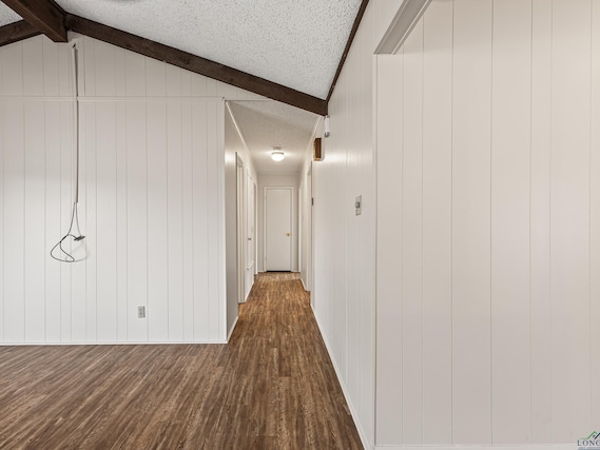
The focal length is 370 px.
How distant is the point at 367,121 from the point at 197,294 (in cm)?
236

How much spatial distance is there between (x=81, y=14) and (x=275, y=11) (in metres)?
1.97

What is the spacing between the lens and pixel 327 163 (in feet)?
11.3

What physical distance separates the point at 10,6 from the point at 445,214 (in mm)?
3327

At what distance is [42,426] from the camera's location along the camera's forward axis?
2000 mm

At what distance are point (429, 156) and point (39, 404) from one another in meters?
2.70

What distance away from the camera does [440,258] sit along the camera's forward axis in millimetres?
1730

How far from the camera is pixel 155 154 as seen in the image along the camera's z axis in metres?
3.38

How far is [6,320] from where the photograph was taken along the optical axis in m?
3.31

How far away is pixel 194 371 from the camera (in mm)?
2775

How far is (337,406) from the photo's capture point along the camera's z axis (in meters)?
2.26

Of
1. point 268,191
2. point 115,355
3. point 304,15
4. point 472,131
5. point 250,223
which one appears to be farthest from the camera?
point 268,191

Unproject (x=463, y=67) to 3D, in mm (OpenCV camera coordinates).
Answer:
(750, -722, 1716)

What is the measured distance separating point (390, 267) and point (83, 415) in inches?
77.2

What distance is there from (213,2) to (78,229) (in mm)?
2319

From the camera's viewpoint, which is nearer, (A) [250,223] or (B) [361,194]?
(B) [361,194]

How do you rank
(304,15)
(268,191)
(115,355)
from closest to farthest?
1. (304,15)
2. (115,355)
3. (268,191)

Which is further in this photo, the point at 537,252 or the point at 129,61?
the point at 129,61

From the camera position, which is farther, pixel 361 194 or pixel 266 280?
pixel 266 280

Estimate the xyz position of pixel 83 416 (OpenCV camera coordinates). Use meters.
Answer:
(-1.26, 1.12, 2.10)

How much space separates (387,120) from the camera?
5.60 feet

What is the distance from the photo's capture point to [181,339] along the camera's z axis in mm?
3414

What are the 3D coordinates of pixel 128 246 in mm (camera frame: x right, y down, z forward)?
(-1603, 197, 3374)
